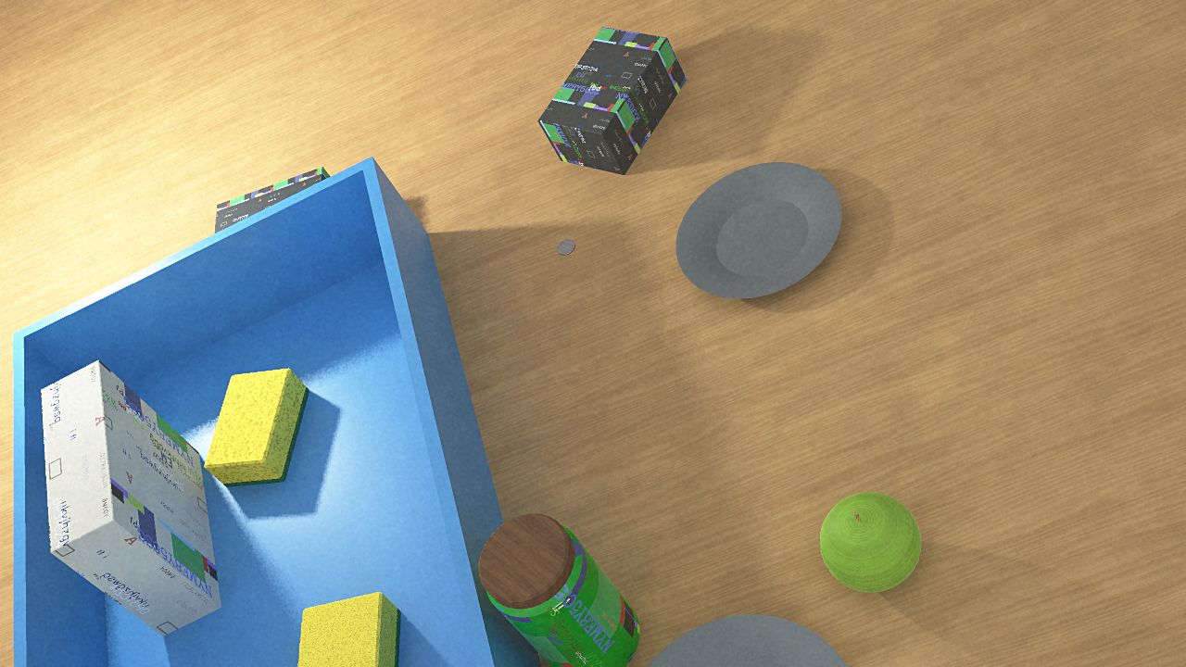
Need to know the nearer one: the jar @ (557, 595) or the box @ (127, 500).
Going with the jar.
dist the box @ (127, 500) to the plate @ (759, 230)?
It's about 0.60 m.
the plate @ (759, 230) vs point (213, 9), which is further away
Looks like point (213, 9).
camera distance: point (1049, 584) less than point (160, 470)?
Yes
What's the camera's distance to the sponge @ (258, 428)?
Approximately 1.46 m.
